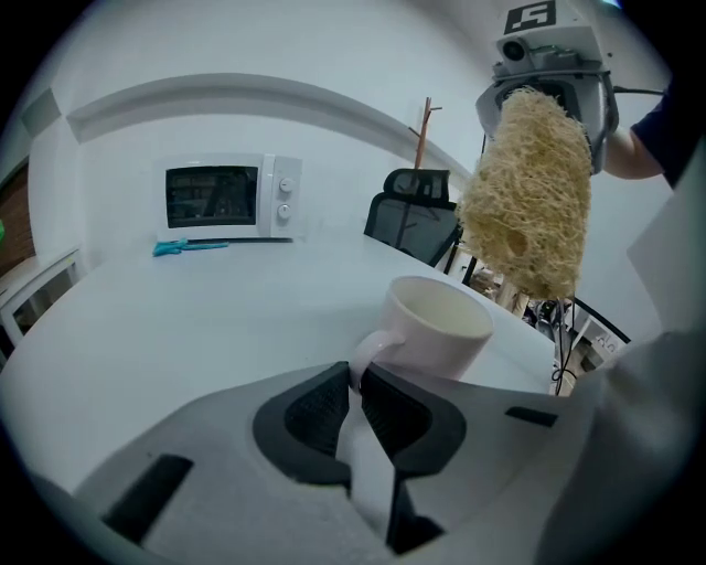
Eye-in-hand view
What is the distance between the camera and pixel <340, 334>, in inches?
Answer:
About 7.7 inches.
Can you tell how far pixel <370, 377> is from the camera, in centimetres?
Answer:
About 9.3 centimetres.
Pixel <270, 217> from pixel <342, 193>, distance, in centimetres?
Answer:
About 62.9 centimetres.
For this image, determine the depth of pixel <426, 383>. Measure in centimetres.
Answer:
About 7.0 centimetres.
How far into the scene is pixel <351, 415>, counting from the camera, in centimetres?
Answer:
About 11.1 centimetres.
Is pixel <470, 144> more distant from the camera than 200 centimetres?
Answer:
No.
